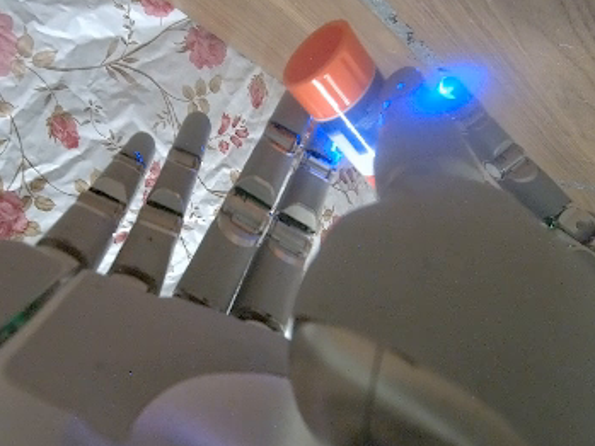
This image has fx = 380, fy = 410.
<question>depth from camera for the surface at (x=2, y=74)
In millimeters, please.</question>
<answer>About 355 millimeters.</answer>
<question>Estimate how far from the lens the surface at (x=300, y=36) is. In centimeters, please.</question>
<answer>About 41.2 centimeters.</answer>
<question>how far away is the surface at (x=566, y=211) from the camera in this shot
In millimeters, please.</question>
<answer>About 243 millimeters.</answer>
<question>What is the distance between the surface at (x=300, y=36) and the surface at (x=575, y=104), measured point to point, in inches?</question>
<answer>About 9.7 inches.</answer>
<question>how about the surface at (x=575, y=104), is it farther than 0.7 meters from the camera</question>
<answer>No.</answer>
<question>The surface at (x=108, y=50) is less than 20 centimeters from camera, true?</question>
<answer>No.</answer>
